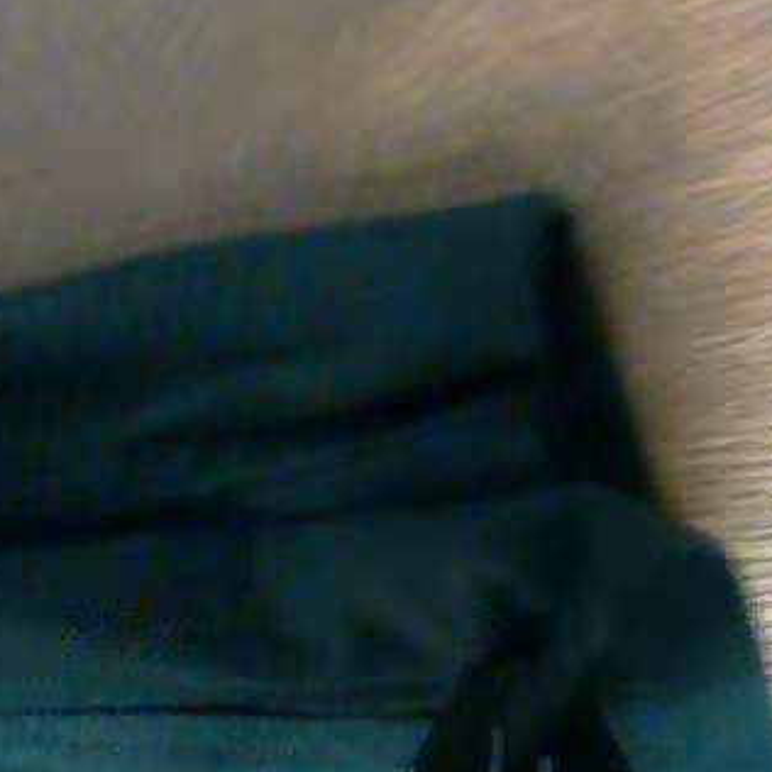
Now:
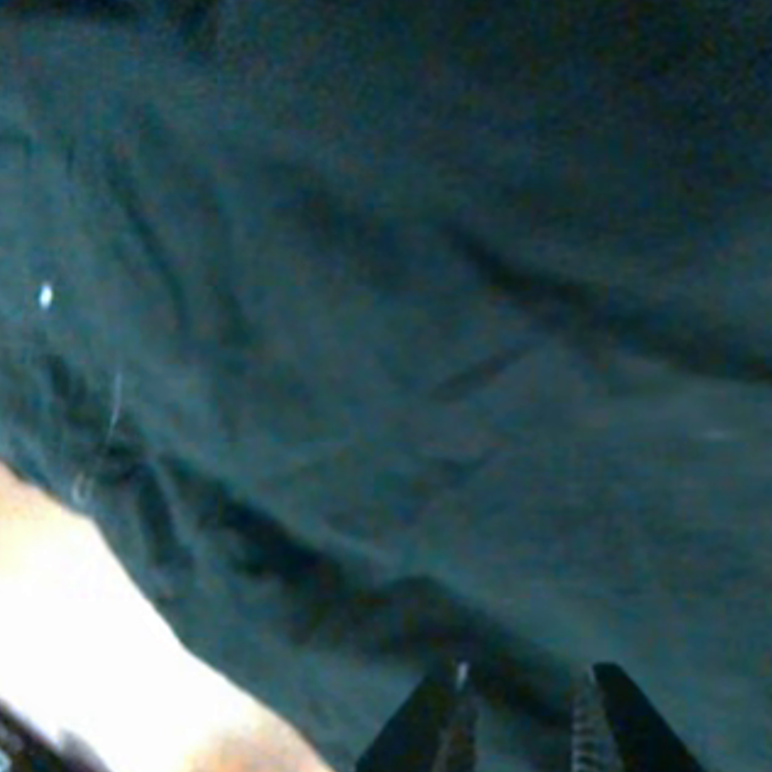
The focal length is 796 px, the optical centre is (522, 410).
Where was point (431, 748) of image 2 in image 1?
on the gripper
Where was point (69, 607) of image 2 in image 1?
out of view
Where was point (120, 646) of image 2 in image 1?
out of view
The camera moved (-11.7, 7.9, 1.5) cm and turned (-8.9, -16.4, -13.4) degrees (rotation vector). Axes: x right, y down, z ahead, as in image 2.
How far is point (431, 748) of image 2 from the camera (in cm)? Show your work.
Same point in image 1: it moves with the camera, so can't triangulate
Depth by eye ~ 7.1 cm
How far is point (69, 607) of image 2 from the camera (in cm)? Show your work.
Same point in image 1: out of view, so can't triangulate
Depth by eye ~ 45.0 cm
